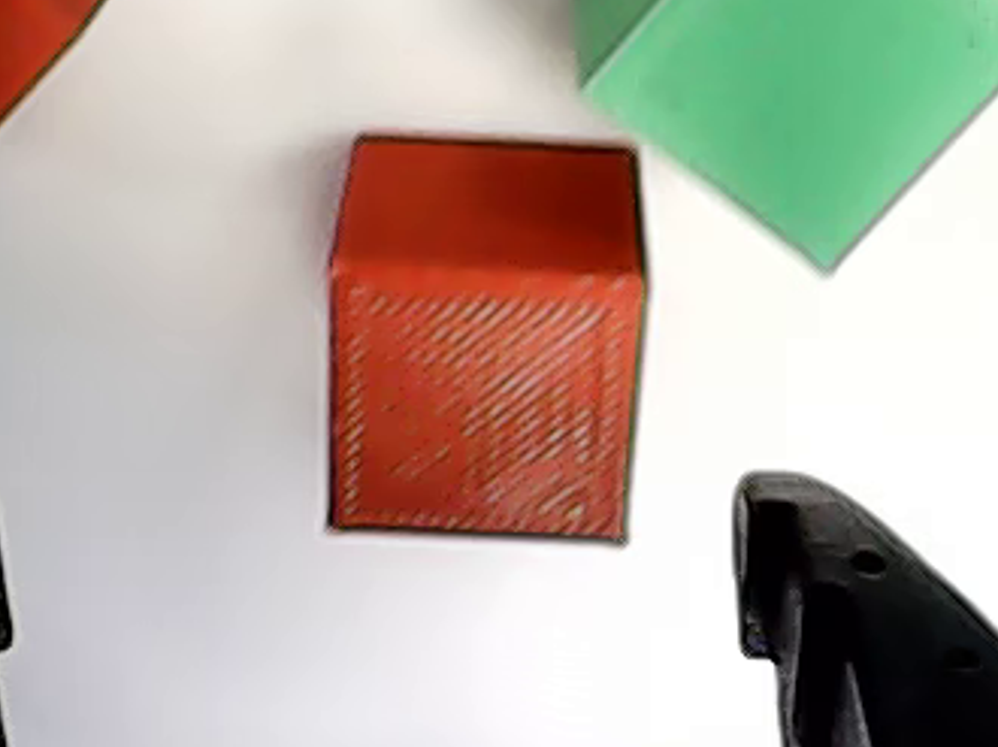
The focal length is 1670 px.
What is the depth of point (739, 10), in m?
0.10
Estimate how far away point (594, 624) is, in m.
0.14
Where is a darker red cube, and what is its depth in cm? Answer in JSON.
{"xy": [491, 270], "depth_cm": 10.9}
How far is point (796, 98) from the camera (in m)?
0.10
